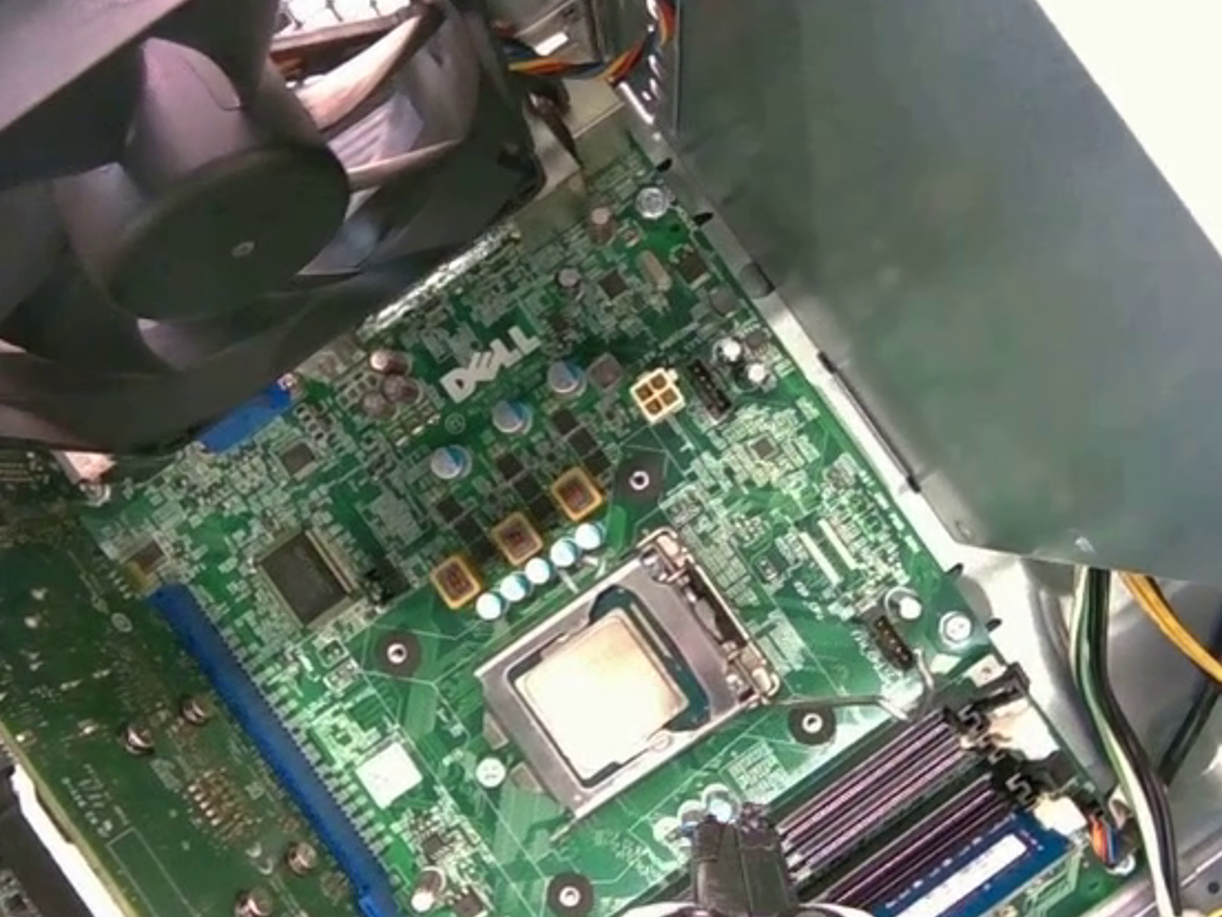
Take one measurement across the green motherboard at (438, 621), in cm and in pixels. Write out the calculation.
Actual size ≈ 18.3 cm
Edges: (48, 801), (847, 433)
Apparent size = √((847 - 48)² + (801 - 433)²) = 880 px
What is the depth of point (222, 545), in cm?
22.1
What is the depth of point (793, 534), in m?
0.223
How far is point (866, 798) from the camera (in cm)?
22.0
